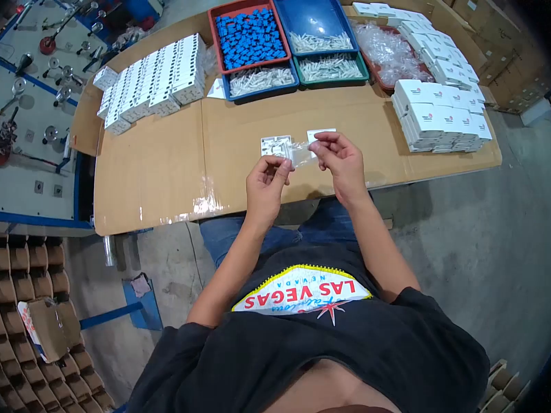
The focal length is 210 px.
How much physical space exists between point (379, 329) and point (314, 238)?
0.940ft

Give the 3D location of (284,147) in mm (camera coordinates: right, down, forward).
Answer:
(25, -164, 573)

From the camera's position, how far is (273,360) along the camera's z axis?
0.611 feet

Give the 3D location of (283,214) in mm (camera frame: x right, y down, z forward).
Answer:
(49, 49, 1305)

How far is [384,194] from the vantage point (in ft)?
3.83

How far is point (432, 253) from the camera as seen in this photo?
1.17 metres

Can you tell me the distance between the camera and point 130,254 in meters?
1.40

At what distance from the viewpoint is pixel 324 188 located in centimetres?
54.8

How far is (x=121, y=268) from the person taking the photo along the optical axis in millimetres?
1394

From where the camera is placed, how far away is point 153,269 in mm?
1366

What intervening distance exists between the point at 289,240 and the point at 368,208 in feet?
0.69

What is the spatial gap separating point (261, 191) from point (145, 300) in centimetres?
160.1

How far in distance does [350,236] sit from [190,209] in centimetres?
45.6

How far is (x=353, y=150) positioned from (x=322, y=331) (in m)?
0.29

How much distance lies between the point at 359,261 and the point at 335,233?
0.310 ft

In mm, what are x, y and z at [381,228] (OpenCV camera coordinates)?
(193, 38, 348)

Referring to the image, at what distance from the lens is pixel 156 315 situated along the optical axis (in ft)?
4.41

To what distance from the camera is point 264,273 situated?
15.40 inches
